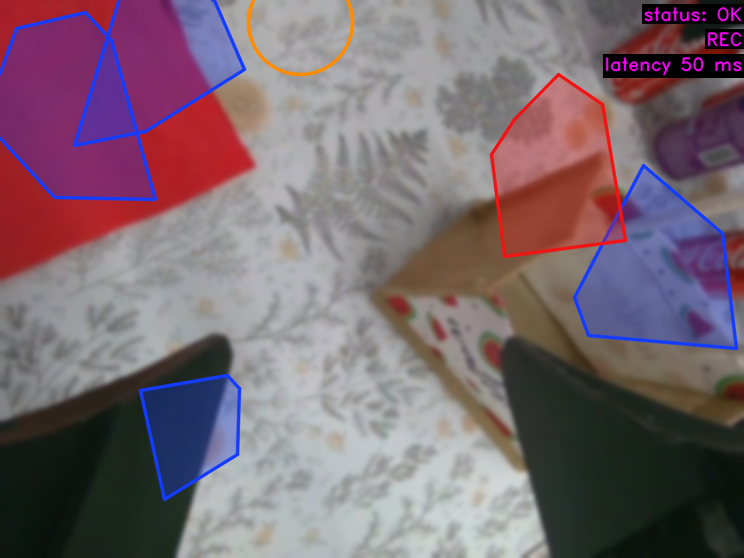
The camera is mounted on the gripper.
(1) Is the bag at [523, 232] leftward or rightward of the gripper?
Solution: Right.
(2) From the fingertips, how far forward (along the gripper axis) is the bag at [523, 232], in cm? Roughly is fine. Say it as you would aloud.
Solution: Fourteen centimetres.
